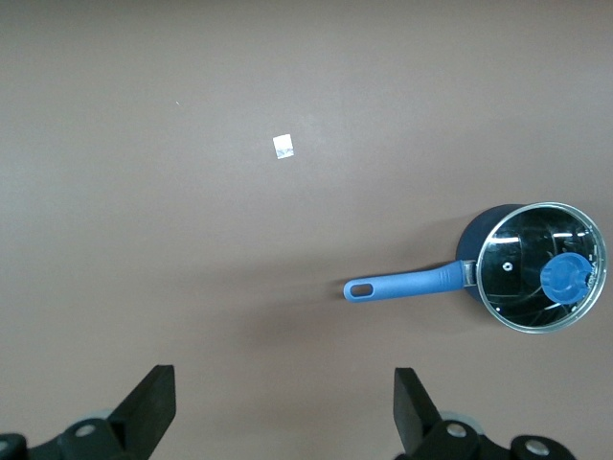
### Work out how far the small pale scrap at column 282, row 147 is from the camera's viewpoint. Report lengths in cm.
53 centimeters.

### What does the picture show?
A blue saucepan with a glass lid and a small white square lie on a plain greyish-brown surface, with two black gripper fingers at the bottom edge.

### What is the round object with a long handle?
A saucepan with a lid

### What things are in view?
Lidded saucepan, small white square, gripper fingers

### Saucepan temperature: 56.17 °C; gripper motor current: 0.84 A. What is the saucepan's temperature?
The saucepan's temperature is 56.17 °C.

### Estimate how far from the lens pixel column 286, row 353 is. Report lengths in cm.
57 centimeters.

